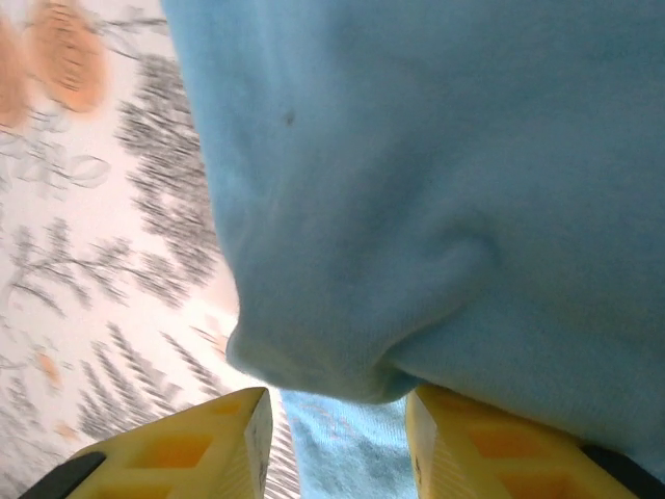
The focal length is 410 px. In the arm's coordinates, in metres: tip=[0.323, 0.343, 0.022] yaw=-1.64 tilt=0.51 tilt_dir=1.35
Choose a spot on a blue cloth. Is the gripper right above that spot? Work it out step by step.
Blue cloth: pixel (437, 172)
Spot straight below the gripper: (342, 402)
Gap right in the image ≈ 0.017 m
Gap up in the image ≈ 0.053 m
Image right, in the arm's axes = (cos(yaw), sin(yaw)) = (cos(-1.64), sin(-1.64)) = (-0.069, -0.998)
Image up, in the arm's axes = (-sin(yaw), cos(yaw)) = (0.998, -0.069)
Move = gap right × image right + gap up × image up = 0.017 × (-0.069, -0.998) + 0.053 × (0.998, -0.069) = (0.052, -0.021) m
Target = tip + move = (0.323, 0.343) + (0.052, -0.021) = (0.375, 0.322) m
Length of the move = √(0.052² + (-0.021)²) = 0.056 m
Lined up (within 0.02 m)? 0.056 ≥ 0.02, so no
